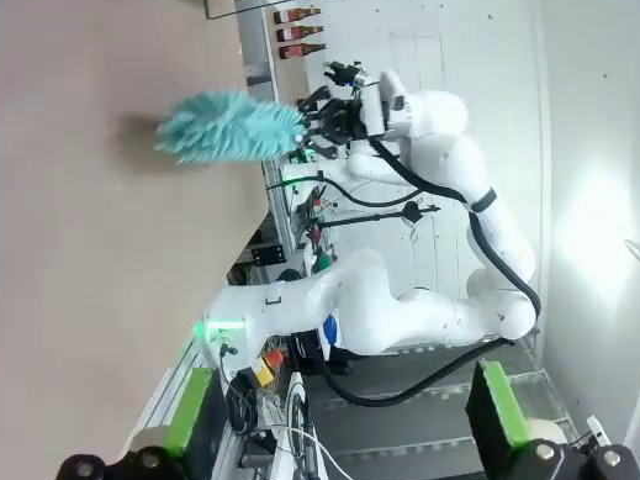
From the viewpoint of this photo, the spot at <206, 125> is 0.493 meters away.
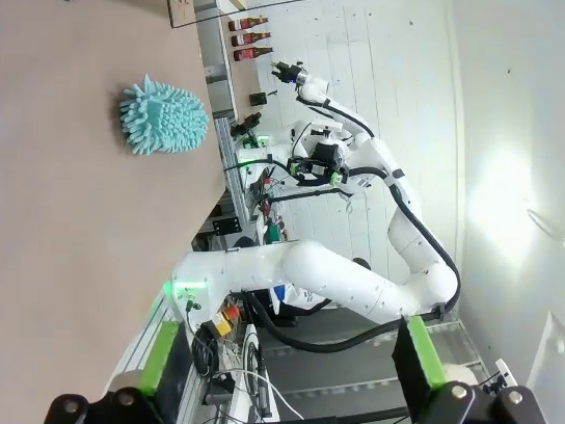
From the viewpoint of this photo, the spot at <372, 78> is 3.183 meters away.
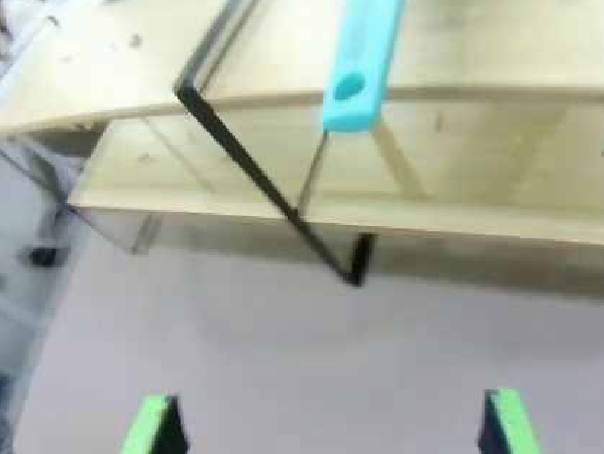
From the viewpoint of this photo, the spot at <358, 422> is 0.563 meters away.
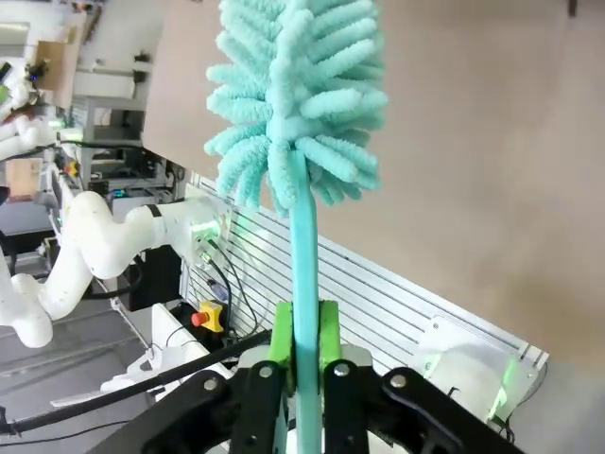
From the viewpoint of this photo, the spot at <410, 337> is 0.627 meters away.
